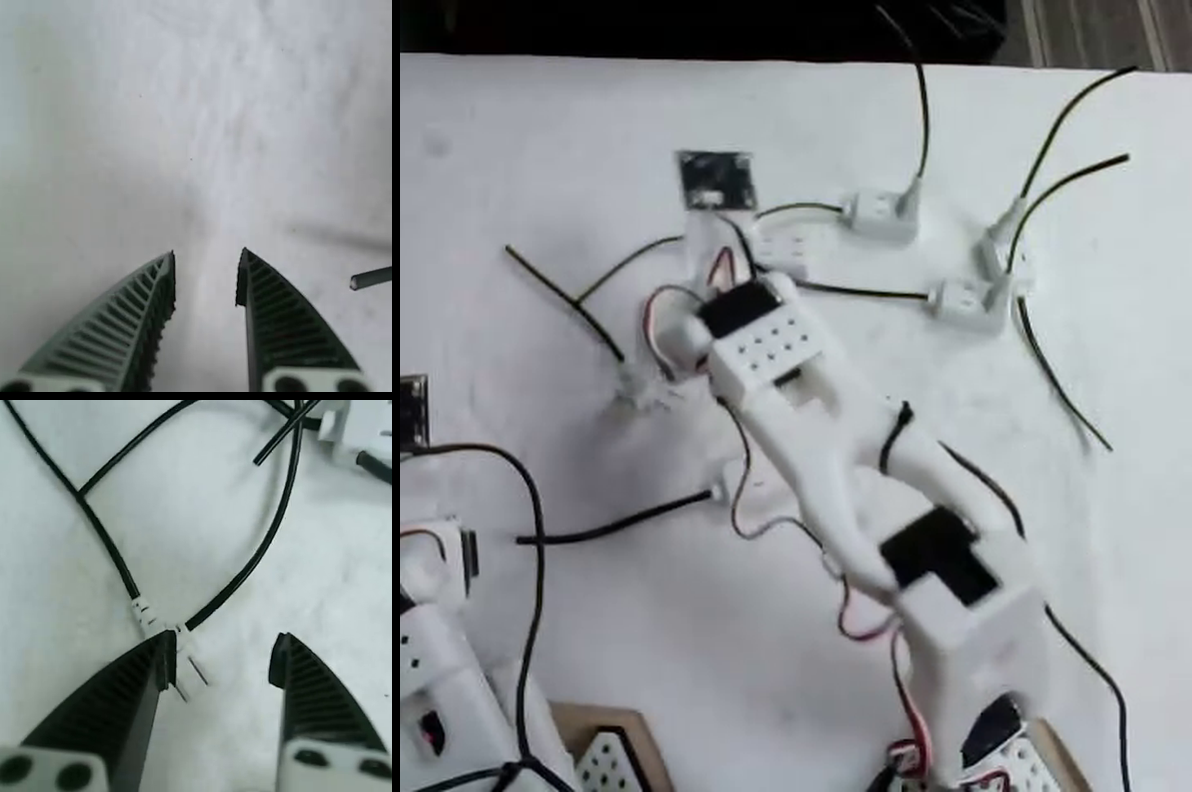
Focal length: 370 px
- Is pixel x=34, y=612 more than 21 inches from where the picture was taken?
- no
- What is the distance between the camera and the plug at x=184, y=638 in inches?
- 7 inches
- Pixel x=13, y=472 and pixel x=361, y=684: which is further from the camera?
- pixel x=13, y=472
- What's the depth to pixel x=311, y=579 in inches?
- 7 inches
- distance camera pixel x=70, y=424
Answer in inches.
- 8 inches
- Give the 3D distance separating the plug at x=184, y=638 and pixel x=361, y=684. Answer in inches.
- 3 inches
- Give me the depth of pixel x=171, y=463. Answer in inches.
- 7 inches
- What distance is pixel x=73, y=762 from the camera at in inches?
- 3 inches
